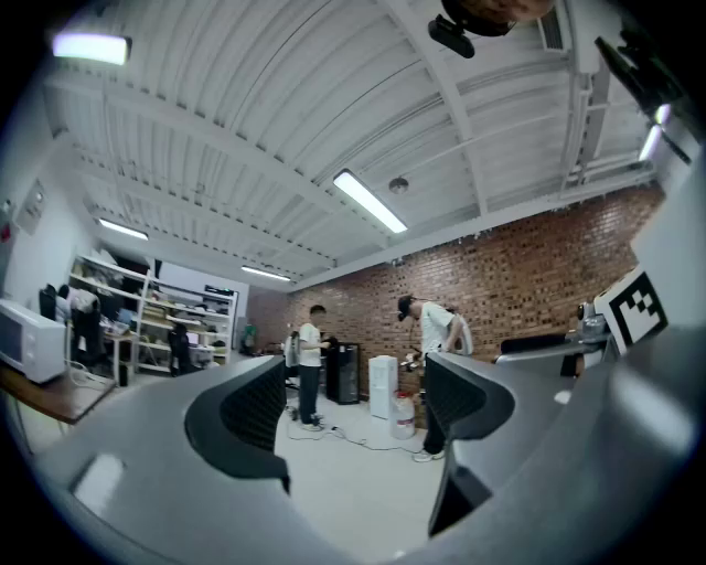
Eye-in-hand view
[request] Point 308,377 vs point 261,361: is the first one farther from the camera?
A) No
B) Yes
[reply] B) Yes
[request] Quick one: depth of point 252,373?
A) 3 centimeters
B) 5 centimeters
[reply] B) 5 centimeters
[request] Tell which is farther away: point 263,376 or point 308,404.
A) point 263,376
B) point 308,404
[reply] B) point 308,404
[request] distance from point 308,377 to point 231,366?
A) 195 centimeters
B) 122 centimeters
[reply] A) 195 centimeters
